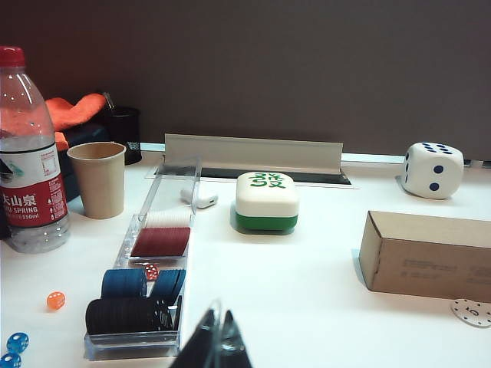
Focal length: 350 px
Q1. Which direction, left or right, aligns the end effector with the paper cup near (97,161)?
1) left
2) right
A1. 1) left

Q2. The white chip near (474,313), left of the hand or right of it?
1) right
2) left
A2. 1) right

Q3. How far off is the brown rectangular box near (413,254) from the hand's fingertips?
1) 0.319 meters
2) 0.190 meters
3) 0.538 meters
A3. 1) 0.319 meters

Q4. Measured only along the gripper's pointing direction, how far away from the fingertips is the paper cup near (97,161)?
1) 0.342 meters
2) 0.159 meters
3) 0.074 meters
4) 0.737 meters
A4. 1) 0.342 meters

Q5. How far forward must the end effector still travel before its fingertips draw level with the white chip near (474,313)?
1) 0.185 meters
2) 0.095 meters
3) 0.359 meters
A5. 1) 0.185 meters

